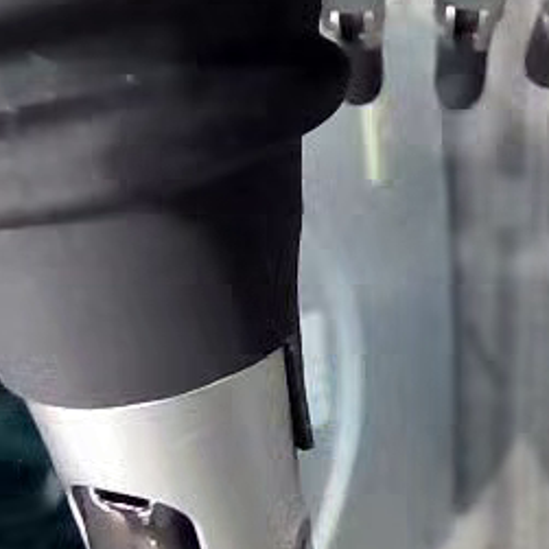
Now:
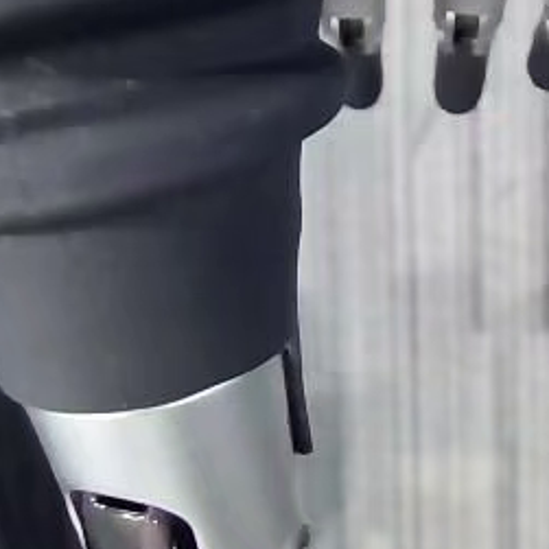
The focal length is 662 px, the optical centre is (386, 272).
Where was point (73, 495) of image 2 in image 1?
on the gripper
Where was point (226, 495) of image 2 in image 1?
on the gripper
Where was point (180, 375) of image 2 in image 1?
on the gripper
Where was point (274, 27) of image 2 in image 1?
on the gripper
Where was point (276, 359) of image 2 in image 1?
on the gripper
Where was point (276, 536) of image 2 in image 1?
on the gripper
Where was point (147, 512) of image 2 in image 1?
on the gripper
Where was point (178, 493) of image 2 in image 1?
on the gripper
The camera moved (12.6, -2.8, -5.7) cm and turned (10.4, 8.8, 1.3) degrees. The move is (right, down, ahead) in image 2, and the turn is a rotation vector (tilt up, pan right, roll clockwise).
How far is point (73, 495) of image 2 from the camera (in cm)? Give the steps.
In image 1: it moves with the camera, so can't triangulate
Depth: about 7.2 cm
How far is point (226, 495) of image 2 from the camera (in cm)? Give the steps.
In image 1: it moves with the camera, so can't triangulate
Depth: about 7.2 cm
